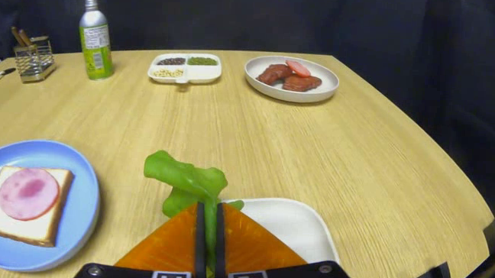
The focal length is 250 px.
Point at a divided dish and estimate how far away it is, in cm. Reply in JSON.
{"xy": [184, 69], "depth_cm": 55.6}
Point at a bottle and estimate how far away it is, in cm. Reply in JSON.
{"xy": [95, 40], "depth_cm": 47.9}
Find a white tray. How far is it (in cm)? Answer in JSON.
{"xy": [301, 223], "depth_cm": 20.5}
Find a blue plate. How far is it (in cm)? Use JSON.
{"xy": [81, 201], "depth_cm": 21.8}
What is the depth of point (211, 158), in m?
0.31
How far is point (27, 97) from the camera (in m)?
0.44
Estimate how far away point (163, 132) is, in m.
0.36
